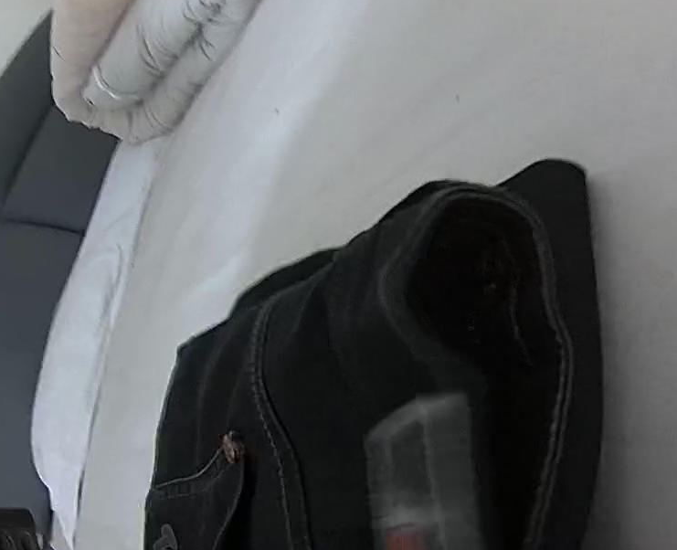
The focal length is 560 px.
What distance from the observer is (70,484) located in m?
1.065

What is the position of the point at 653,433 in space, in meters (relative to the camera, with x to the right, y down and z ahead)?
(0.062, 0.030, 0.097)

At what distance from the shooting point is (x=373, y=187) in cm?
25.3

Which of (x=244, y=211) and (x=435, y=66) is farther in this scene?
(x=244, y=211)

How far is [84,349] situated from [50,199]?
666 millimetres

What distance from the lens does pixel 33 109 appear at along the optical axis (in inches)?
66.74

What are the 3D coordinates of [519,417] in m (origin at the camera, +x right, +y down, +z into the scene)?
(0.036, 0.028, 0.106)

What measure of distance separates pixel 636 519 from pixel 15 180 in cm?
192.5

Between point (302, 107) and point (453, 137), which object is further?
point (302, 107)

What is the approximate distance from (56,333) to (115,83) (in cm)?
63.8

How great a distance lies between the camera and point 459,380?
0.099 meters

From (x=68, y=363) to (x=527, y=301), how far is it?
53.37 inches

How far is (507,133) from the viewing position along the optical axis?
7.08 inches

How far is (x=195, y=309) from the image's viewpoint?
0.469m

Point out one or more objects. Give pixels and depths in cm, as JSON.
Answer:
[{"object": "rolled duvet", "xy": [157, 27], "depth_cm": 97.3}, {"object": "jeans", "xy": [460, 309], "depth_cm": 11.8}]

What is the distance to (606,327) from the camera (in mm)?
118

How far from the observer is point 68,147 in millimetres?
1707

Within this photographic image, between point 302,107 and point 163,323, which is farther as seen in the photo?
point 163,323
